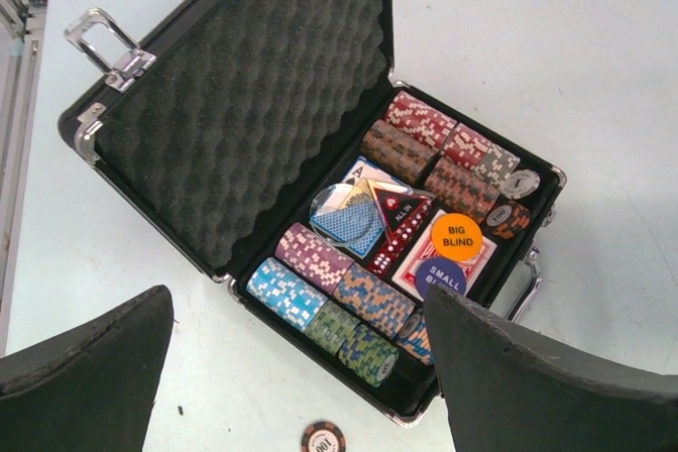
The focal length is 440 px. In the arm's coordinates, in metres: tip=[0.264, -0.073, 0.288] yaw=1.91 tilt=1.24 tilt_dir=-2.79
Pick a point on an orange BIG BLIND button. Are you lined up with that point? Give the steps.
Orange BIG BLIND button: at (455, 236)
Spot straight below the gripper: (309, 367)
Gap right in the image ≈ 0.142 m
Gap up in the image ≈ 0.118 m
Image right, in the arm's axes = (cos(yaw), sin(yaw)) = (cos(1.91), sin(1.91)) = (-0.333, 0.943)
Image up, in the arm's axes = (-sin(yaw), cos(yaw)) = (-0.943, -0.333)
Move = gap right · image right + gap up · image up = 0.142 · (-0.333, 0.943) + 0.118 · (-0.943, -0.333) = (-0.159, 0.095) m
New position = tip + move = (0.264, -0.073) + (-0.159, 0.095) = (0.105, 0.022) m
Length of the move = √((-0.159)² + 0.095²) = 0.185 m
Lined up (within 0.02 m)? 0.185 ≥ 0.02, so no
